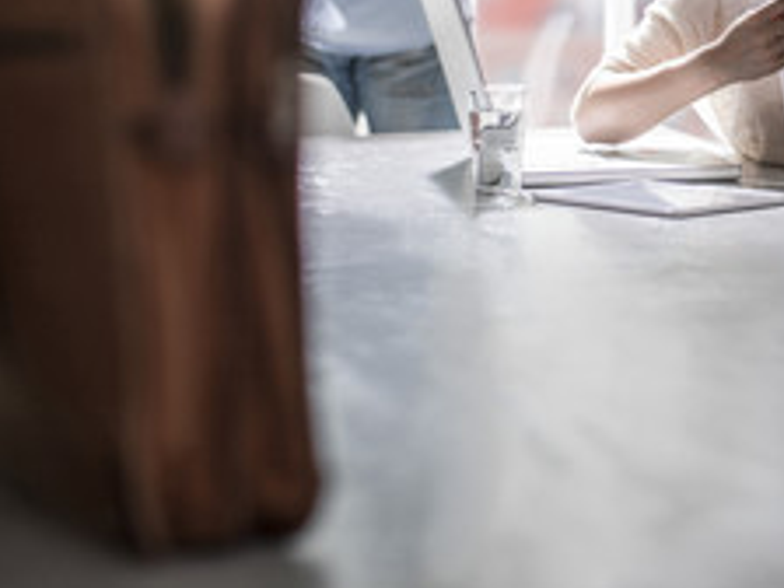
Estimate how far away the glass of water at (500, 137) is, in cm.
255.7
